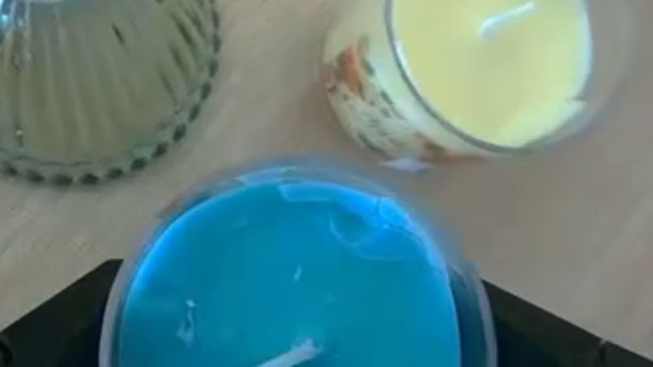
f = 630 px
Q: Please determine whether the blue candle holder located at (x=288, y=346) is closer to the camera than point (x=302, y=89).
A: Yes.
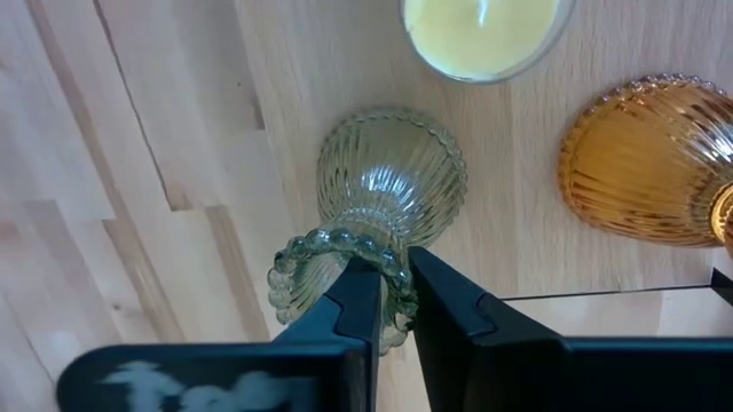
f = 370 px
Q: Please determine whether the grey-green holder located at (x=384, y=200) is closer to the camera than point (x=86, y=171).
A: Yes.
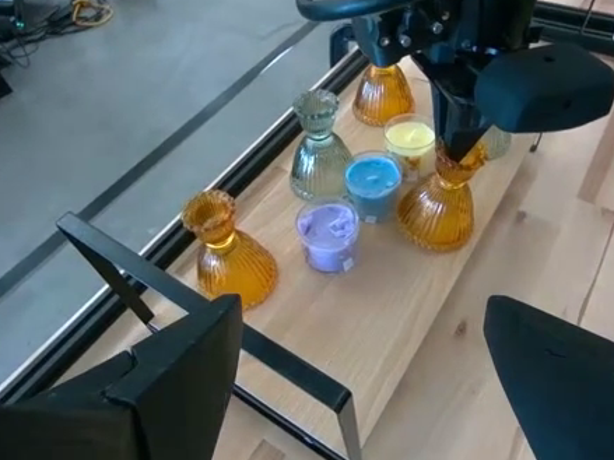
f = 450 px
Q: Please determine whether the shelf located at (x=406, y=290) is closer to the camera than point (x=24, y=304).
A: Yes.
